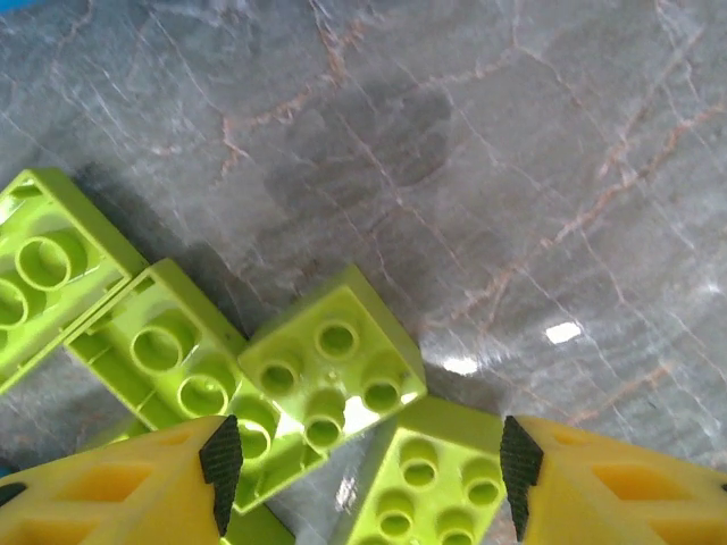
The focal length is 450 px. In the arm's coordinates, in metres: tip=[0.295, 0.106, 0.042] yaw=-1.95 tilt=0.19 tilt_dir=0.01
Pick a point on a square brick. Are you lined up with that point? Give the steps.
Square brick: at (331, 369)
Where the gripper would land: (373, 405)
Error right in the image ≈ -0.011 m
Error up in the image ≈ 0.009 m
Image right, in the arm's axes = (cos(yaw), sin(yaw)) = (cos(-1.95), sin(-1.95)) = (-0.370, -0.929)
Image up, in the arm's axes = (-sin(yaw), cos(yaw)) = (0.929, -0.370)
Move = error right × image right + error up × image up = -0.011 × (-0.370, -0.929) + 0.009 × (0.929, -0.370) = (0.012, 0.007) m
Goal = tip + move = (0.295, 0.106) + (0.012, 0.007) = (0.307, 0.113) m
Length of the move = √(0.012² + 0.007²) = 0.014 m
Lined up (within 0.02 m)? 0.014 < 0.02, so yes
